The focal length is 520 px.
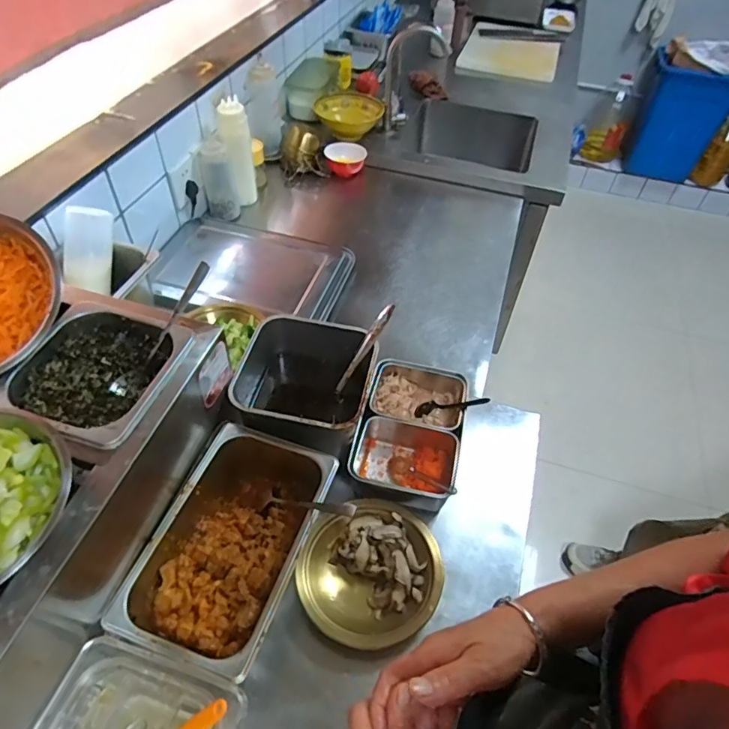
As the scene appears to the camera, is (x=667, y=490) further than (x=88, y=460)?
Yes

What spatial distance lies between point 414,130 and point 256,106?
449 millimetres

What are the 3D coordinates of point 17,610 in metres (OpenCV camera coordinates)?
(-0.278, 0.197, 0.417)

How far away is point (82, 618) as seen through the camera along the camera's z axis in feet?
1.711

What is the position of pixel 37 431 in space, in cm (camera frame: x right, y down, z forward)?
(-31.1, 6.4, 49.5)

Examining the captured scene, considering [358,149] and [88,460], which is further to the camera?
[358,149]

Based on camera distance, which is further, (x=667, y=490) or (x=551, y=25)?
(x=551, y=25)

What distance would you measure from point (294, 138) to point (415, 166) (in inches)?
12.54

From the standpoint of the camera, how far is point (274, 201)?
1.291 m

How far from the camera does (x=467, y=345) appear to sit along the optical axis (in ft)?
3.161

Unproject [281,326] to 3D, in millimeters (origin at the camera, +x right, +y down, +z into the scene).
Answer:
(-125, -57, 786)

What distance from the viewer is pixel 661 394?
1.873 m

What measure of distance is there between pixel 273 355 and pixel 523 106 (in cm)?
156.7

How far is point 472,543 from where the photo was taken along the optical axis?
68.8cm

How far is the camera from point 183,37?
1.663 m

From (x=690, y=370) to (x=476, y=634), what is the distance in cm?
193.1

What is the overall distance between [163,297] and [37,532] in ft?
1.911

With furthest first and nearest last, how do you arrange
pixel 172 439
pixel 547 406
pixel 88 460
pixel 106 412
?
1. pixel 547 406
2. pixel 172 439
3. pixel 106 412
4. pixel 88 460

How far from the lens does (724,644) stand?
0.780 ft

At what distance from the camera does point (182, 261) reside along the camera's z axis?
41.63 inches

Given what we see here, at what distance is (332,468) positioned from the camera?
650 millimetres

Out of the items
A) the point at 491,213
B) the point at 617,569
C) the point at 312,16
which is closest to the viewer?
the point at 617,569

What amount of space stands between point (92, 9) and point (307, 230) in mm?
568
